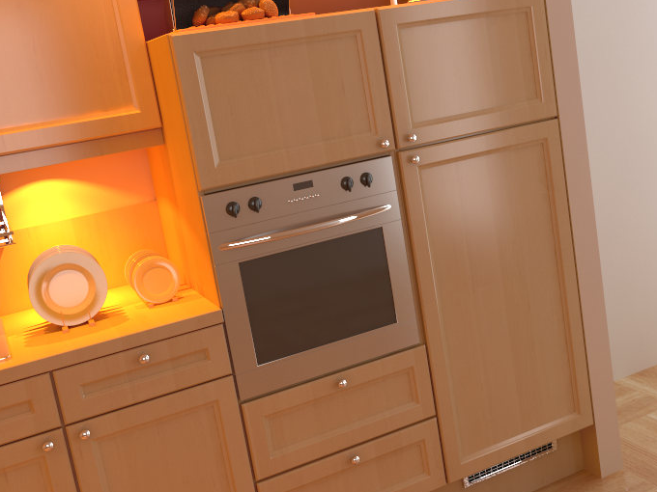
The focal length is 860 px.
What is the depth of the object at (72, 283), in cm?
236.6
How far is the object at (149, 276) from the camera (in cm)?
249.8
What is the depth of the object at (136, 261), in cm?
262.1
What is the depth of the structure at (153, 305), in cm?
255.9
